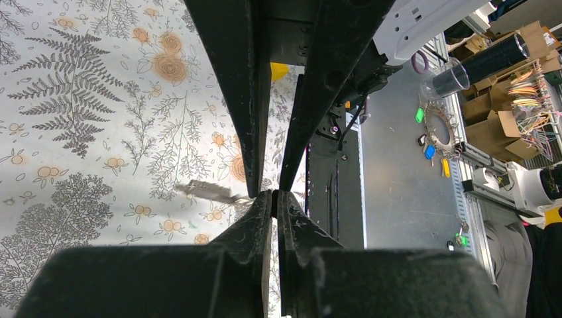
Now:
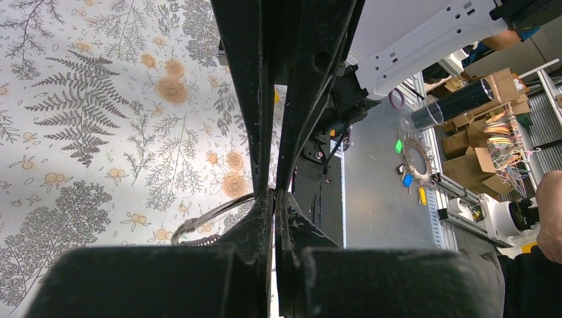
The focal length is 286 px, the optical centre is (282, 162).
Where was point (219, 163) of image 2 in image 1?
[226, 145]
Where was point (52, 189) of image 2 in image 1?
[47, 184]
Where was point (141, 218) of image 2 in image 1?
[145, 210]
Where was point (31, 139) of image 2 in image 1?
[18, 131]
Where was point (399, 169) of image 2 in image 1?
[421, 140]
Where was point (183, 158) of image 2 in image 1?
[187, 142]
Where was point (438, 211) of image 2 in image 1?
[462, 183]
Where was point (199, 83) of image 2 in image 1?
[200, 58]
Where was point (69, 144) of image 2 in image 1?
[60, 134]
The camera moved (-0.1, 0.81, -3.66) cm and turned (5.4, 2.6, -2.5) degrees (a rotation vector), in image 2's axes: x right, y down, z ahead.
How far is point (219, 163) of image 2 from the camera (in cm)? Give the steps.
Same point in image 1: (226, 145)
Lens distortion: small
With the camera's turn undone = (226, 145) rotated by (-5.4, -2.6, 2.5) degrees = (213, 169)
Disparity in x = 213 - 219 = -6 px, too small to triangulate
Depth ~ 43.6 cm
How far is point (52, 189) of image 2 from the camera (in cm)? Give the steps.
Same point in image 1: (47, 184)
Lens distortion: small
With the camera's turn undone = (47, 184) rotated by (-5.4, -2.6, 2.5) degrees = (20, 202)
Disparity in x = 20 - 52 = -32 px
Pixels from centre = 20 - 282 = -262 px
Depth = (focal length * move right - pixels from centre * move ahead) / disparity = (286 * (-0.1) - (-262) * (-3.66)) / (-32) = (-28.6 - 958.92) / (-32) = -987.52 / (-32) = 30.9 cm
